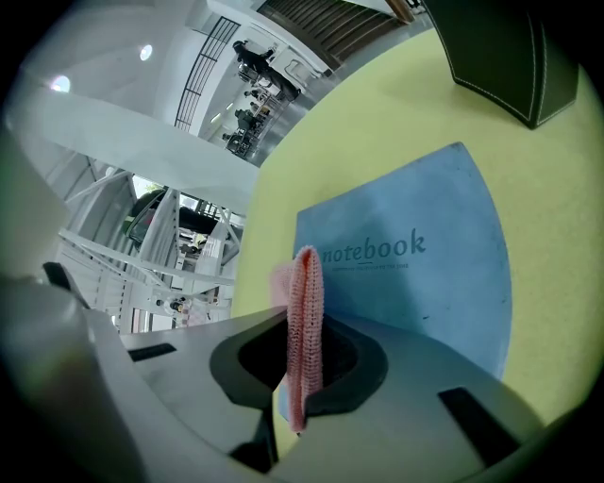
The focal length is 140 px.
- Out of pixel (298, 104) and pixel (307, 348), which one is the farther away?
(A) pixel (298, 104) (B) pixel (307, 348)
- (A) pixel (298, 104)
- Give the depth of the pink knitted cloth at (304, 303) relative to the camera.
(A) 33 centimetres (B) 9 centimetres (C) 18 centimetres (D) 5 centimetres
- (B) 9 centimetres
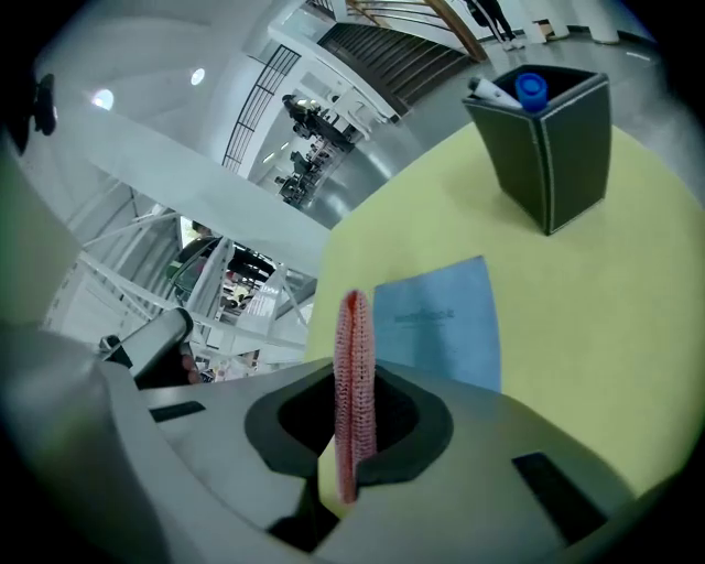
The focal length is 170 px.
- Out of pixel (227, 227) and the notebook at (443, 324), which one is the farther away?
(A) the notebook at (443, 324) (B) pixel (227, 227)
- (B) pixel (227, 227)
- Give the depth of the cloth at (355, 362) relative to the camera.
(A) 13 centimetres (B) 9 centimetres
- (B) 9 centimetres
